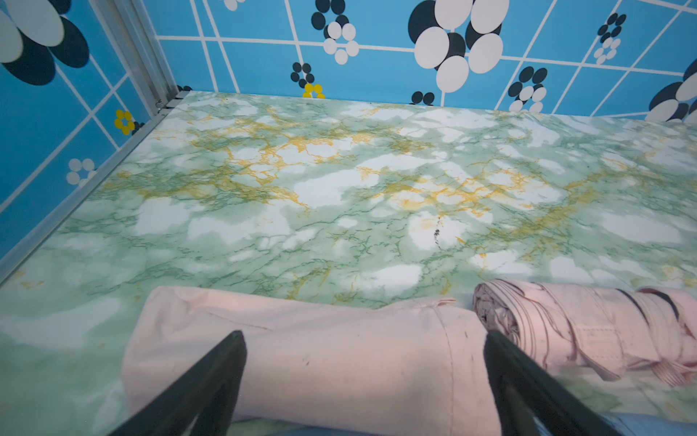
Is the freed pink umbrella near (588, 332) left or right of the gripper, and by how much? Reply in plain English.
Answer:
The off-center distance of the freed pink umbrella near (588, 332) from the gripper centerline is 0.132 m right.
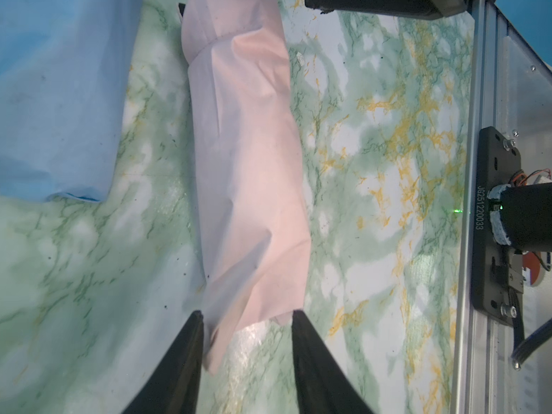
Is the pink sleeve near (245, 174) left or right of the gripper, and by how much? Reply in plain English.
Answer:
The off-center distance of the pink sleeve near (245, 174) from the gripper centerline is 0.001 m right.
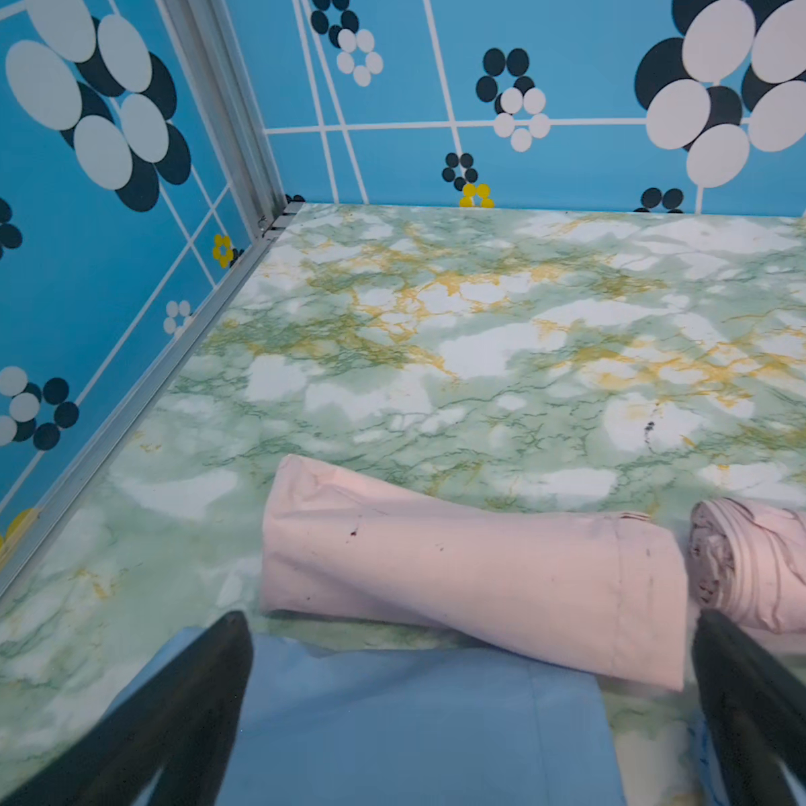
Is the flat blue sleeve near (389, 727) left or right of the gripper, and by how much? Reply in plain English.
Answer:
The off-center distance of the flat blue sleeve near (389, 727) from the gripper centerline is 0.026 m left.
